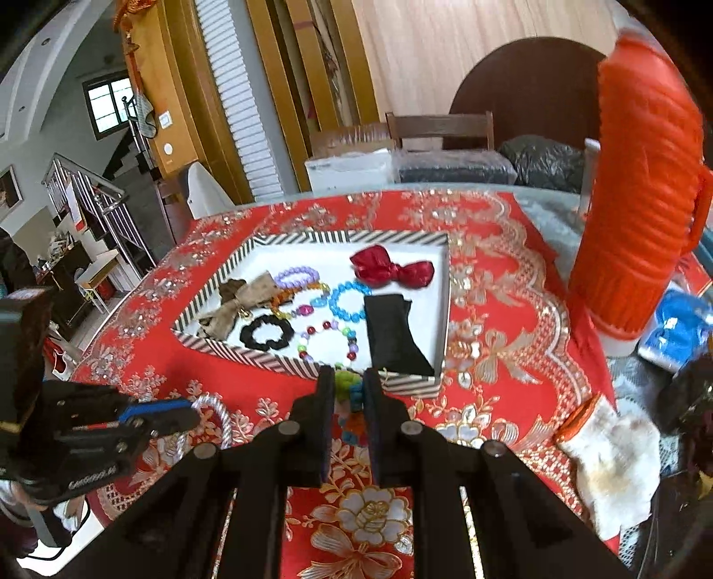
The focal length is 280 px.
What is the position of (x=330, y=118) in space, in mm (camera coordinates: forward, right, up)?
(933, -55, 767)

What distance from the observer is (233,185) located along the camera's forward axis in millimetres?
1206

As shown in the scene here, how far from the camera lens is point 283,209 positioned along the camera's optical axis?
628 millimetres

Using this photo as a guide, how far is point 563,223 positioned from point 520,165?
315mm

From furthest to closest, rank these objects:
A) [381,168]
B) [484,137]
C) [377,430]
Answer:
[484,137], [381,168], [377,430]

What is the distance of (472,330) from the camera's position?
263mm

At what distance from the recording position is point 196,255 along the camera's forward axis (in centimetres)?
56.2

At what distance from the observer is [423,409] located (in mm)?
214

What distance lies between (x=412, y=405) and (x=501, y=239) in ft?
1.010

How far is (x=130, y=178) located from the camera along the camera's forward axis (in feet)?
8.122

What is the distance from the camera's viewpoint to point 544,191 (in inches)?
19.71

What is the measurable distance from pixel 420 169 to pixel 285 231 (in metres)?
0.384

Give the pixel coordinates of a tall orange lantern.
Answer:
(642, 187)

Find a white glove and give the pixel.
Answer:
(611,454)

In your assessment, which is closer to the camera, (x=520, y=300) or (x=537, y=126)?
(x=520, y=300)

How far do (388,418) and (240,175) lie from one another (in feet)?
4.617

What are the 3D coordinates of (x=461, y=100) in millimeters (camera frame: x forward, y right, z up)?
(790, 469, 816)

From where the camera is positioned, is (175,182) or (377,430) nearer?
(377,430)

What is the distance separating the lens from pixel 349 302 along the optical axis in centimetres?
33.2
